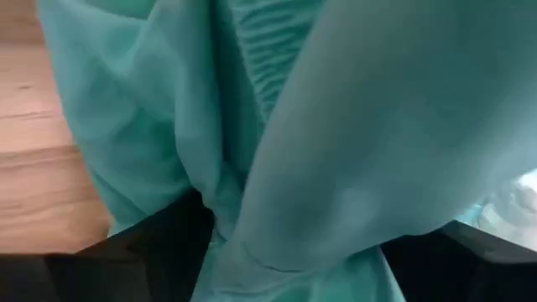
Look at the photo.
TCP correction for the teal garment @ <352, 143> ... right: 0.8 cm / up: 3.7 cm
